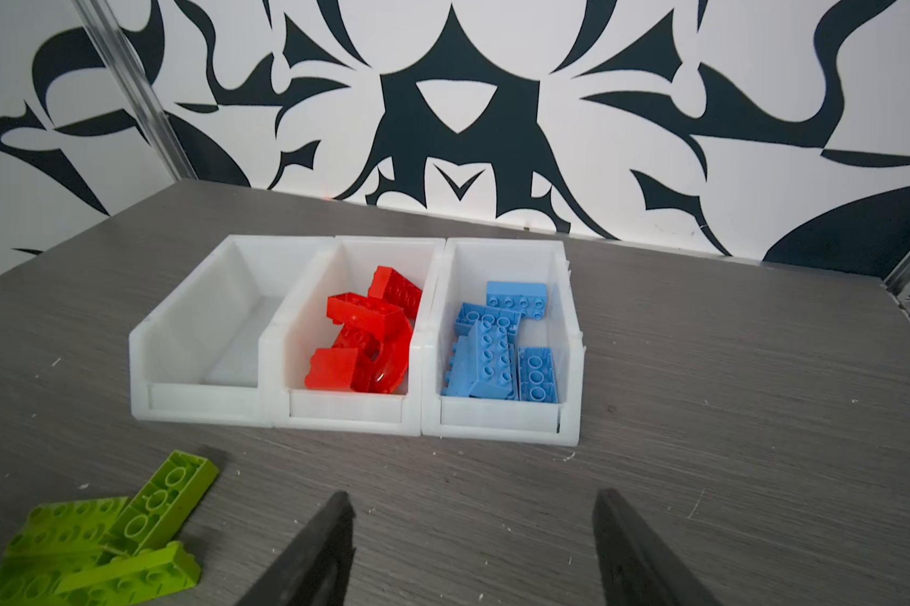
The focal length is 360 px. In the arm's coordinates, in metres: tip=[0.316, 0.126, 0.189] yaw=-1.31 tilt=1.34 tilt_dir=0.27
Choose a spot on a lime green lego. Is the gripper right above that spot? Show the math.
Lime green lego: pixel (158, 509)
Where the gripper would land: below the image
Offset right in the image: about -0.232 m
Offset up in the image: about 0.067 m
Image right, in the arm's axes = (cos(yaw), sin(yaw)) = (cos(-1.31), sin(-1.31)) = (0.258, -0.966)
Image up, in the arm's axes = (-sin(yaw), cos(yaw)) = (0.966, 0.258)
Move = offset right * image right + offset up * image up = -0.232 * (0.258, -0.966) + 0.067 * (0.966, 0.258) = (0.005, 0.241) m
Goal = tip + move = (0.316, 0.126) + (0.005, 0.241) = (0.321, 0.367) m
Length of the move = sqrt(0.005^2 + 0.241^2) = 0.241 m
Lined up (within 0.02 m)? 0.241 >= 0.02, so no
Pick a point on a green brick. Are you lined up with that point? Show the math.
Green brick: pixel (66, 527)
Where the gripper would land: below the image
Offset right in the image: about -0.289 m
Offset up in the image: about 0.056 m
Image right, in the arm's axes = (cos(yaw), sin(yaw)) = (cos(-1.31), sin(-1.31)) = (0.258, -0.966)
Image up, in the arm's axes = (-sin(yaw), cos(yaw)) = (0.966, 0.258)
Move = offset right * image right + offset up * image up = -0.289 * (0.258, -0.966) + 0.056 * (0.966, 0.258) = (-0.020, 0.294) m
Goal = tip + move = (0.316, 0.126) + (-0.020, 0.294) = (0.296, 0.420) m
Length of the move = sqrt((-0.020)^2 + 0.294^2) = 0.295 m
Lined up (within 0.02 m)? 0.295 >= 0.02, so no
